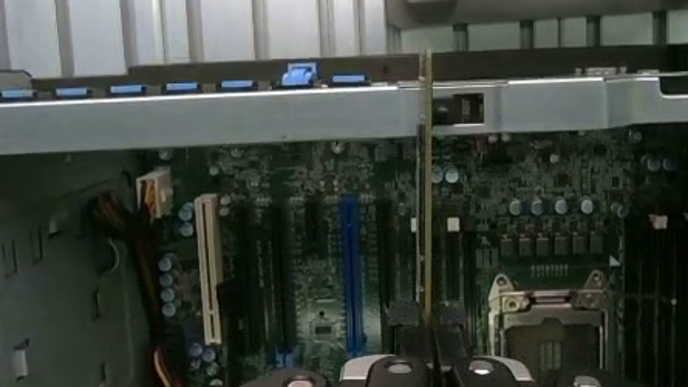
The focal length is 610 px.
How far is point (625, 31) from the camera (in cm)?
36.1
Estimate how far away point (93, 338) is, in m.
0.301
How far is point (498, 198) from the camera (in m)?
0.356
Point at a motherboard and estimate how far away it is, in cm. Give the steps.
Pixel: (311, 234)
Opposite edges: (157, 276), (625, 247)
Size in the image = √((625 − 157)² + (276 − 247)²) = 469 px
Physical size ≈ 27.5 cm
Distance = focal length × physical size ÷ size in the image = 610 × 27.5 ÷ 469 = 35.8 cm
